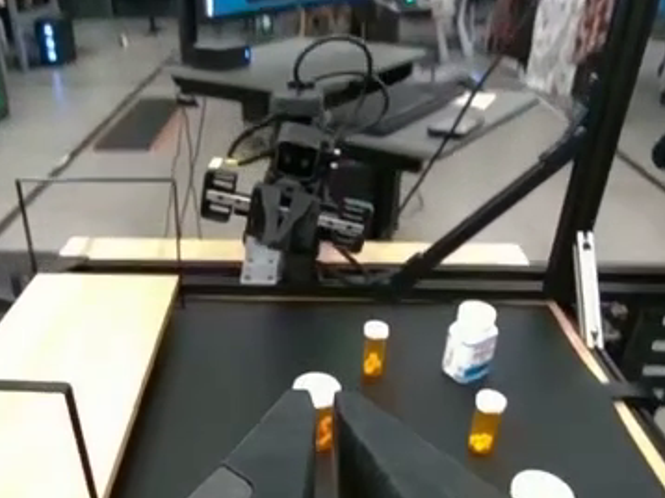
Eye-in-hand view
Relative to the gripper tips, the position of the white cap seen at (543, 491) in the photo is lower.
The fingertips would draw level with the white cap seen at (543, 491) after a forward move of 12 inches.
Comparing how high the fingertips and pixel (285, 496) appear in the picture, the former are higher.
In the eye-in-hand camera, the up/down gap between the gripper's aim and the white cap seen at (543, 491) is 9 inches down.
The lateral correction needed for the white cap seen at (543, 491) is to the right.
